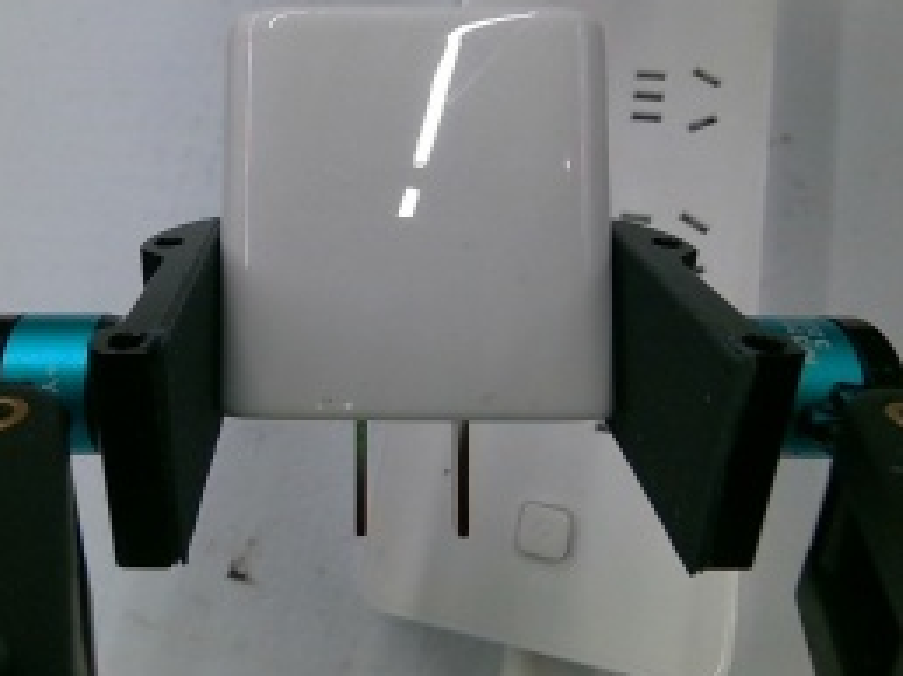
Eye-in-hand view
From the lens, the power strip @ [561, 583] is about 0.177 m away.
The real-world width of the glossy white square plug adapter @ [418, 204] is close to 0.047 m.
The glossy white square plug adapter @ [418, 204] lies at roughly 0.093 m from the camera.
